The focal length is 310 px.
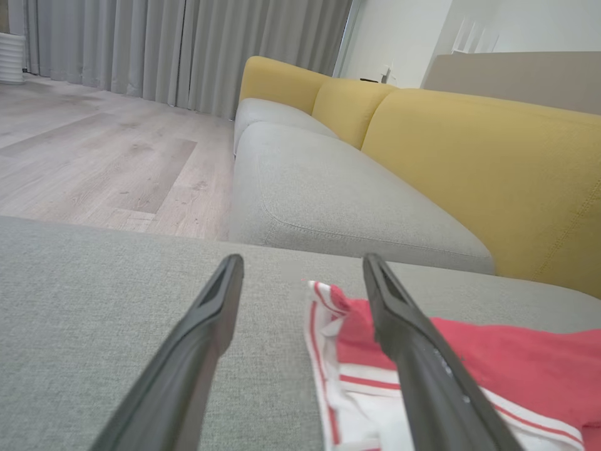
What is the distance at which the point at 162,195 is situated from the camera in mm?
1260

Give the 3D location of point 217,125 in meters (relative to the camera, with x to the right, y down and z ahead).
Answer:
(-0.767, -0.923, 2.860)

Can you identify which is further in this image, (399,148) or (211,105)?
(211,105)

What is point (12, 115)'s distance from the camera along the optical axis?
1666 mm

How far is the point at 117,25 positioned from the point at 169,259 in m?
3.572

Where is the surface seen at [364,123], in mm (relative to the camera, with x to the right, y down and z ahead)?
(332, -528, 1605)

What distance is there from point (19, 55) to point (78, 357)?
322.2cm

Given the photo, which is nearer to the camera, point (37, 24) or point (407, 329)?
point (407, 329)

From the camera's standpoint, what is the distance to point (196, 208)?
1231mm

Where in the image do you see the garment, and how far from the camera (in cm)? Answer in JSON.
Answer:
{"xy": [526, 375], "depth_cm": 22.0}

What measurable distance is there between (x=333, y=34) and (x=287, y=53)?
0.533 meters

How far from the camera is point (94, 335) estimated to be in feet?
0.612

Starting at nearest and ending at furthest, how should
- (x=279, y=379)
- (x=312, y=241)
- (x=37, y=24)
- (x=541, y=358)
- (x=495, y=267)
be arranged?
1. (x=279, y=379)
2. (x=541, y=358)
3. (x=312, y=241)
4. (x=495, y=267)
5. (x=37, y=24)

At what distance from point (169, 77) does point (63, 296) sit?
3495 millimetres

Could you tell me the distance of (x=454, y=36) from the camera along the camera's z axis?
1.636 metres

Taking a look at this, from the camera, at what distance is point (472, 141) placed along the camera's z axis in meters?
0.878

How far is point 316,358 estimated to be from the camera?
20.8cm

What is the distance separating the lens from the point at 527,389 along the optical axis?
208mm
